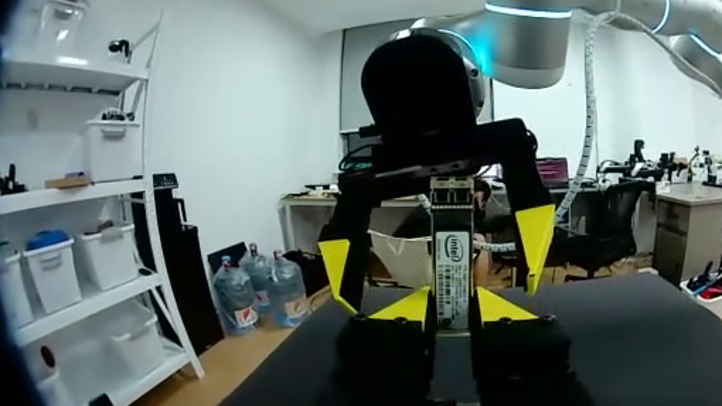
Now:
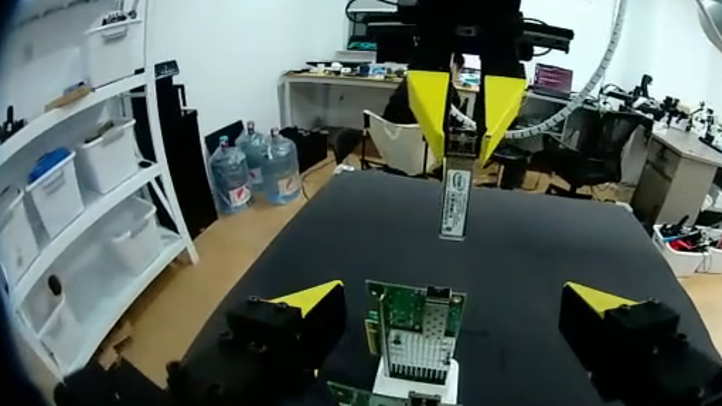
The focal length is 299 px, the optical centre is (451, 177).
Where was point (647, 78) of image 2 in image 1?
[639, 143]
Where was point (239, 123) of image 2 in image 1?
[242, 245]
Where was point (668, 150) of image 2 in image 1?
[676, 205]
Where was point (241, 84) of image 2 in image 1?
[241, 205]
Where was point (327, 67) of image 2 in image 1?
[326, 189]
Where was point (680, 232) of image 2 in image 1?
[708, 280]
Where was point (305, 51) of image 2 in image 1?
[302, 174]
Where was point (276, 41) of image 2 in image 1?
[273, 164]
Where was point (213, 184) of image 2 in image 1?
[217, 303]
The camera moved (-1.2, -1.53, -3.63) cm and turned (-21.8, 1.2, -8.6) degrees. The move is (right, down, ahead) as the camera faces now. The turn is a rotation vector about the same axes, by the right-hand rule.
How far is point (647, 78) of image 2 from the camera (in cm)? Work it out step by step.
In image 1: (639, 143)
Lens distortion: too large to triangulate
Depth by eye ≈ 179.6 cm
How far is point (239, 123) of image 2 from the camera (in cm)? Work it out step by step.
In image 1: (242, 245)
Lens distortion: too large to triangulate
Depth by eye ≈ 190.6 cm
